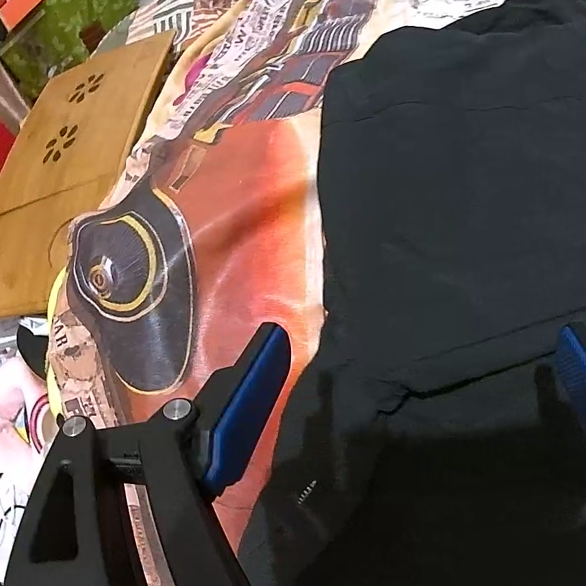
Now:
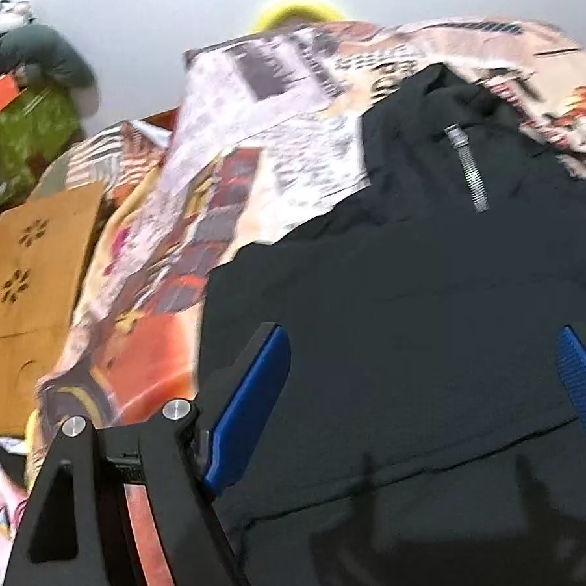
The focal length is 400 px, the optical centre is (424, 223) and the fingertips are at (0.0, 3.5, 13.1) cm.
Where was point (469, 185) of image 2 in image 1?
out of view
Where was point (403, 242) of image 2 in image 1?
out of view
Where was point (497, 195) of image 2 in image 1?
out of view
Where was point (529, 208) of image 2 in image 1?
out of view
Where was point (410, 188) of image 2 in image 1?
out of view
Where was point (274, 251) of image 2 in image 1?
[435, 38]
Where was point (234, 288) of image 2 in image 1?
[379, 76]
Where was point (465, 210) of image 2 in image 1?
out of view
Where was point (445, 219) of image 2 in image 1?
out of view
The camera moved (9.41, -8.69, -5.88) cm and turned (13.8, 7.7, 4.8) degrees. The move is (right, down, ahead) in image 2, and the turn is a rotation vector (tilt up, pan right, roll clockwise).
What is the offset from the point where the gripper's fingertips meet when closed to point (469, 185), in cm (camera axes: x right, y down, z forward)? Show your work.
Match in image 1: out of view, so can't triangulate
Estimated depth ≈ 36.5 cm
Right of the camera = (x − centre x) × depth / focal length = (469 − 424) × 36.5 / 400 = 4.1 cm
Down from the camera = (y − centre y) × depth / focal length = (185 − 223) × 36.5 / 400 = -3.5 cm
Offset = (right, down, depth) − fingertips = (4.1, -3.5, 36.5) − (0.0, 3.5, 13.1) = (4.1, -7.0, 23.4) cm
Between the fingers? no
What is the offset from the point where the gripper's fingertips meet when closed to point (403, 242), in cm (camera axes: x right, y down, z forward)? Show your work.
Match in image 1: out of view, so can't triangulate
Estimated depth ≈ 33.4 cm
Right of the camera = (x − centre x) × depth / focal length = (403 − 424) × 33.4 / 400 = -1.8 cm
Down from the camera = (y − centre y) × depth / focal length = (242 − 223) × 33.4 / 400 = 1.6 cm
Offset = (right, down, depth) − fingertips = (-1.8, 1.6, 33.4) − (0.0, 3.5, 13.1) = (-1.8, -1.9, 20.3) cm
Between the fingers? no
